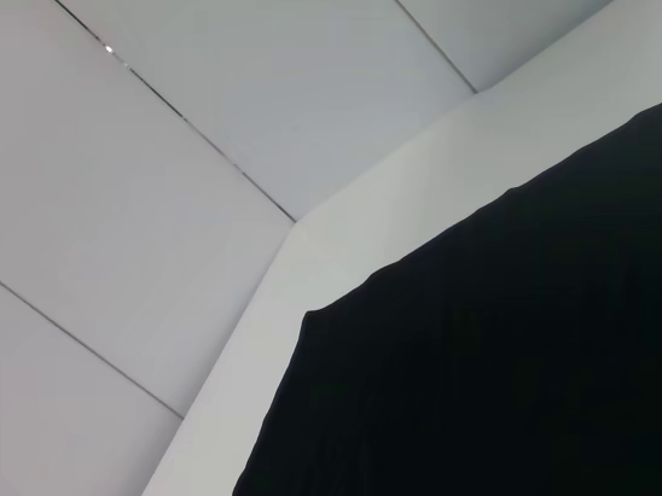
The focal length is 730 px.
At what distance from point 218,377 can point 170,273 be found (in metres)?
0.169

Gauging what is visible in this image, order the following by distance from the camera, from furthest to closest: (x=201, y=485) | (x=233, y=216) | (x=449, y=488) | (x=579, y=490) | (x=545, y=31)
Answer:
(x=233, y=216) > (x=545, y=31) > (x=201, y=485) > (x=449, y=488) > (x=579, y=490)

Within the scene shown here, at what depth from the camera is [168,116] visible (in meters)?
1.091

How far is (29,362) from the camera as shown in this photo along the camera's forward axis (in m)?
0.877

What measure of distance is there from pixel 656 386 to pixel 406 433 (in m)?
0.203

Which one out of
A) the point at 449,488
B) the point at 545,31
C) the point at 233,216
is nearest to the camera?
the point at 449,488

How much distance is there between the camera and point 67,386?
0.892 meters

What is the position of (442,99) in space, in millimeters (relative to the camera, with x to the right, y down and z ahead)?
(150, -199, 981)

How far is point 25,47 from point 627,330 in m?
0.866

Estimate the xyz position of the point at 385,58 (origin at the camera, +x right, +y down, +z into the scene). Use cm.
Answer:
(7.2, -24.8, 96.2)

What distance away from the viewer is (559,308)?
0.476 meters

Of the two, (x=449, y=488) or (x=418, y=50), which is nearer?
(x=449, y=488)

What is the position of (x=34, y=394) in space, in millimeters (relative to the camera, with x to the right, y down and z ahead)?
(-344, 170, 866)

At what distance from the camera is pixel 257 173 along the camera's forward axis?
1144 millimetres

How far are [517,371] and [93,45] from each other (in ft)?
2.689

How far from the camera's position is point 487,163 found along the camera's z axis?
30.41 inches

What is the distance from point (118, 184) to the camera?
1.019m

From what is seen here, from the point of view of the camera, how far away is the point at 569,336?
44.2 centimetres

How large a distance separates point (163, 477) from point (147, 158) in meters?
0.448

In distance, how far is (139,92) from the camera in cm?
106.9

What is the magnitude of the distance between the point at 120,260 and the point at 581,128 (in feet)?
2.024

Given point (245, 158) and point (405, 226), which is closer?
point (405, 226)

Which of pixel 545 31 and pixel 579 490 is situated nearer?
pixel 579 490
